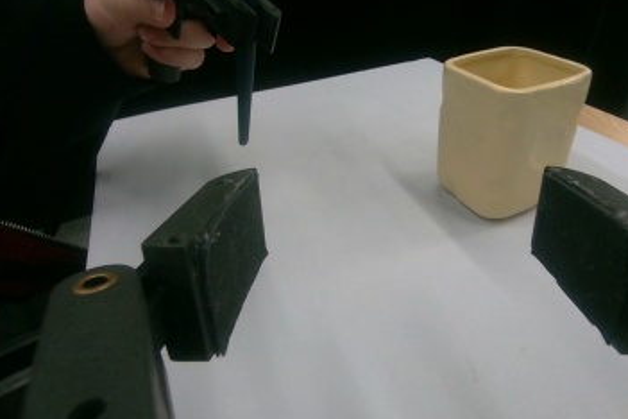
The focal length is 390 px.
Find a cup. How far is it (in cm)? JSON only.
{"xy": [501, 117], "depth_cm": 25.4}
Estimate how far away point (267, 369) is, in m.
0.217
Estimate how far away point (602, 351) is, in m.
0.217
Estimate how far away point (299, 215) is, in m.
0.329
